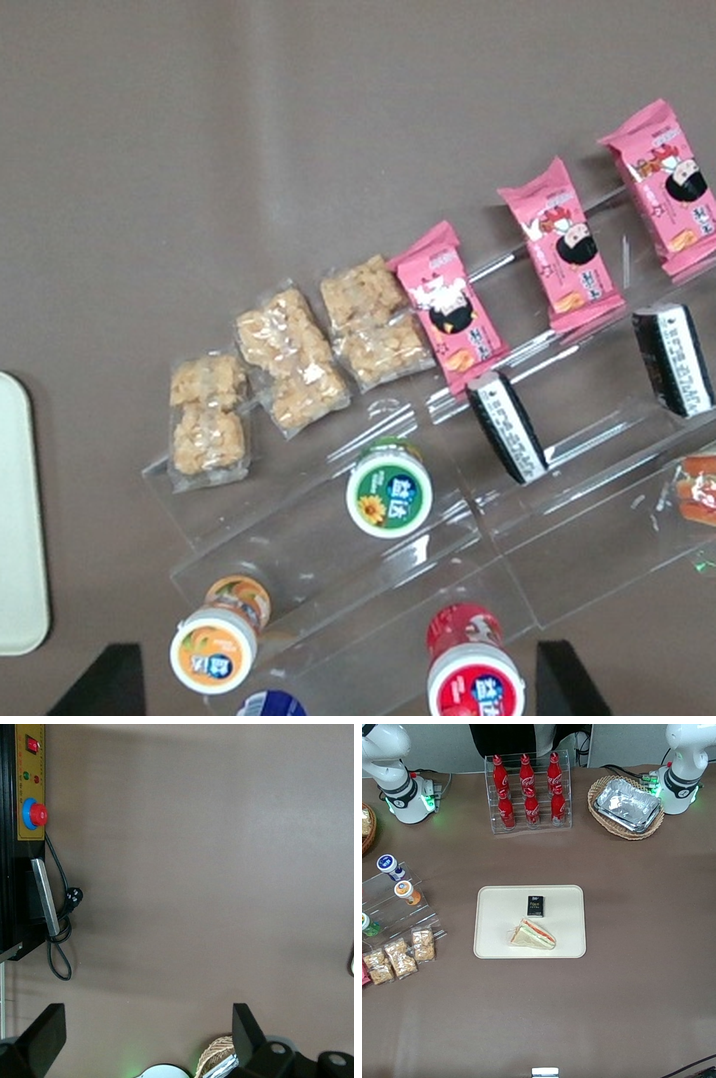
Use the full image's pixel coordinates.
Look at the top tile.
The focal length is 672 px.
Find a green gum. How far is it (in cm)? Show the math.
Location: (391, 492)
Edge pixels: (346, 488), (431, 488)
Size in the image = 431 - 346 = 85 px
Actual size ~ 5.5 cm
Depth = focal length * actual size / size in the image = 672 * 5.5 / 85 = 43.5 cm
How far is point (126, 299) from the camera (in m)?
0.590
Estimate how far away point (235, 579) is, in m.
0.519
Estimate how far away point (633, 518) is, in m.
0.601
